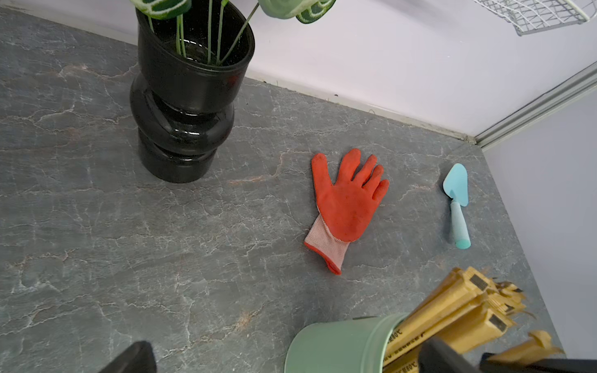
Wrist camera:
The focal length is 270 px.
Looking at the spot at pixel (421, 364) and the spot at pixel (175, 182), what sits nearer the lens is the spot at pixel (421, 364).
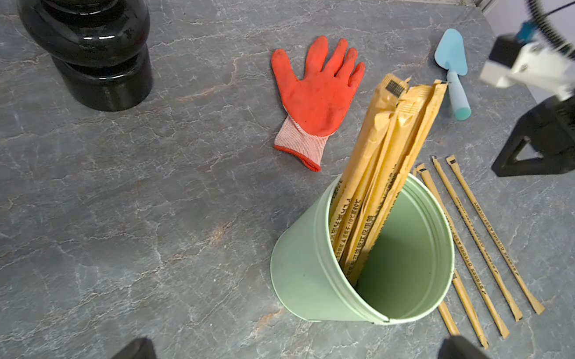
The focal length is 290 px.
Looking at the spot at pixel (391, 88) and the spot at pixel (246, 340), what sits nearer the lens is the spot at pixel (391, 88).
